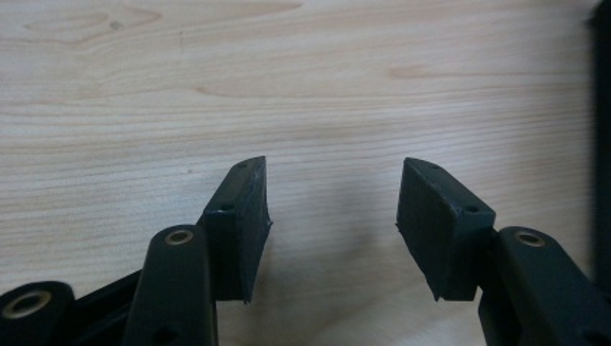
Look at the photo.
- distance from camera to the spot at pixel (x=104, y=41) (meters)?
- approx. 0.148 m
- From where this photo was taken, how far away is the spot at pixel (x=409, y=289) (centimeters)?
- approx. 11.0 cm
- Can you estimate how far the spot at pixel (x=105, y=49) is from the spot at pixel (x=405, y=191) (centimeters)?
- approx. 14.9 cm
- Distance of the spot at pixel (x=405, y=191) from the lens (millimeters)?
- approx. 96 mm
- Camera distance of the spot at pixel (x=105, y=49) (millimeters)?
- approx. 146 mm
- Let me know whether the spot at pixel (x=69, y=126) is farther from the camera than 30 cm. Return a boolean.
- false
